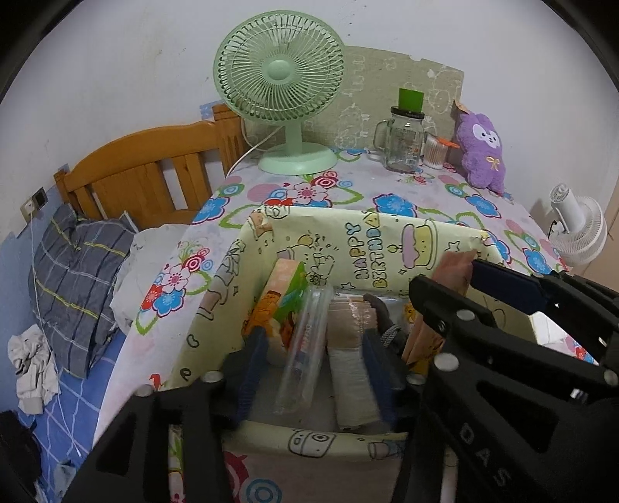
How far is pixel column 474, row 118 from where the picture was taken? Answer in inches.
About 16.0 inches from the camera.
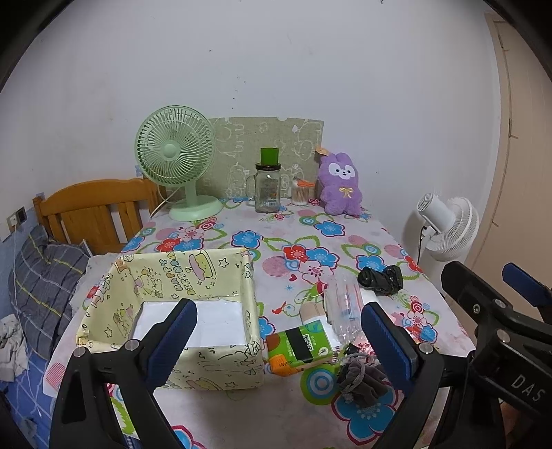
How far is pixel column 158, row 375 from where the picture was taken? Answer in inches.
About 2.4 inches from the camera.
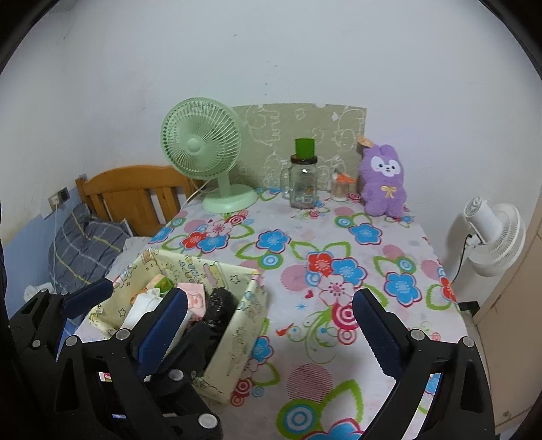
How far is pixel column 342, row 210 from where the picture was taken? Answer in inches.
About 21.7 inches from the camera.
